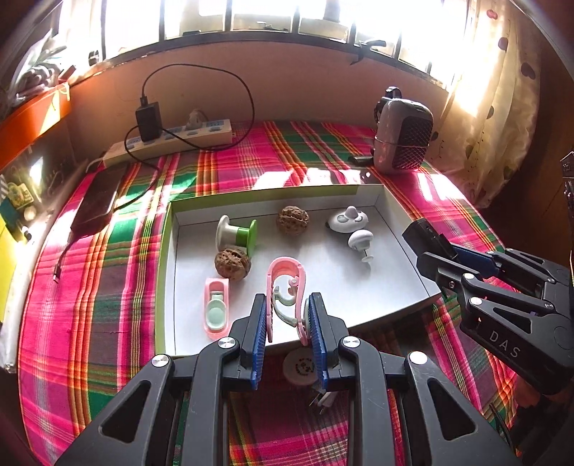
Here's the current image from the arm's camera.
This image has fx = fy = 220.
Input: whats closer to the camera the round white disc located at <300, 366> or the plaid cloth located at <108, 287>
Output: round white disc
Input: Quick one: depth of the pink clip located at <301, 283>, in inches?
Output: 4.7
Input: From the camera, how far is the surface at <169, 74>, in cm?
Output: 30.1
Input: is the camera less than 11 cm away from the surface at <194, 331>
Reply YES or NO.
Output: NO.
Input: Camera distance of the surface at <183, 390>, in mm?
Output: 63
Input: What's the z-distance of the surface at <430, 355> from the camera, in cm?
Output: 14.9
